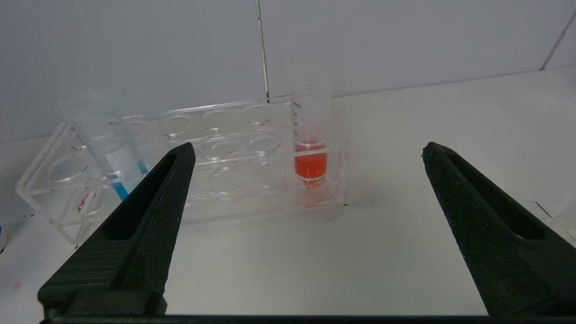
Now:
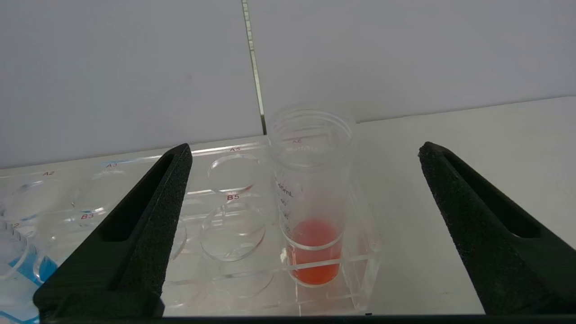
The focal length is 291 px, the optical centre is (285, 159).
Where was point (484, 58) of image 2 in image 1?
[426, 48]
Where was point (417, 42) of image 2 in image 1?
[377, 36]
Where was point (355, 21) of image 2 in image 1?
[333, 20]
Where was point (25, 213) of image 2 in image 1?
[86, 165]
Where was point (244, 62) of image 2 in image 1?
[254, 50]
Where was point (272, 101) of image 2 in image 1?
[273, 80]
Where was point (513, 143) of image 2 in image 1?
[448, 110]
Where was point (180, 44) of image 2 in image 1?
[209, 36]
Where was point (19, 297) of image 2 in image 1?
[133, 184]
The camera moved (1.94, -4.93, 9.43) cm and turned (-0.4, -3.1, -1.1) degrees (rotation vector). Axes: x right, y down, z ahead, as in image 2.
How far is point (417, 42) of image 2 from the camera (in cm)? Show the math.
Match in image 1: (377, 36)
Lens distortion: small
Without the rotation = (377, 36) rotated by (0.4, 3.1, 1.1) degrees = (397, 33)
Parallax in x = 397 - 417 = -20 px
Pixels from centre = 397 - 285 = 112 px
Depth = (focal length · move right - pixels from centre · move ahead) / parallax = (291 · 1.94 - 112 · 9.43) / (-20) = (564.54 - 1056.16) / (-20) = -491.62 / (-20) = 24.6 cm
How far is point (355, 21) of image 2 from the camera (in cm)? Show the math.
Match in image 1: (333, 20)
Lens distortion: small
Without the rotation = (333, 20) rotated by (0.4, 3.1, 1.1) degrees = (352, 17)
Parallax in y = 17 - 21 = -4 px, too small to triangulate
Estimated depth ≈ 23.5 cm
